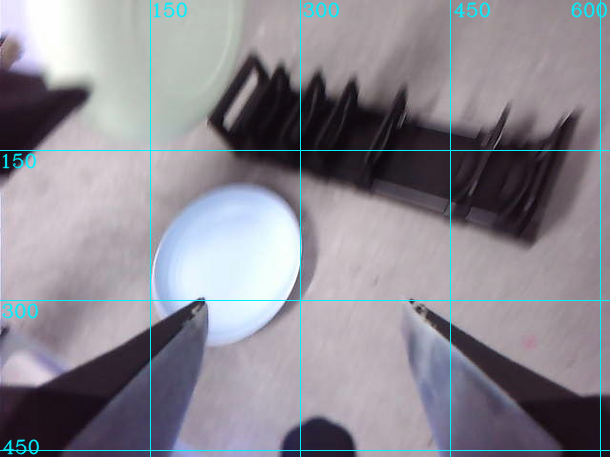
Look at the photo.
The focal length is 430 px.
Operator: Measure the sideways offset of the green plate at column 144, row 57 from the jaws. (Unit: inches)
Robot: left by 5.0 inches
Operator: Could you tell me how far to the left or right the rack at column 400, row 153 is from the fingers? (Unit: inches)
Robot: right by 4.3 inches
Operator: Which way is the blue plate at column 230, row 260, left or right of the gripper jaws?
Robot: left
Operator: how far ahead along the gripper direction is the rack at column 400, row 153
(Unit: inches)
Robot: around 16.1 inches
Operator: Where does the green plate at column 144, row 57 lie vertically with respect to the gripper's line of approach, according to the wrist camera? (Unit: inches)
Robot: up by 2.9 inches
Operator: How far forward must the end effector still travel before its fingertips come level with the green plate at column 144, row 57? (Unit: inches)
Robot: around 9.3 inches
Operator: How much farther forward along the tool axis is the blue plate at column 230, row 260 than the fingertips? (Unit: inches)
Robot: around 14.9 inches
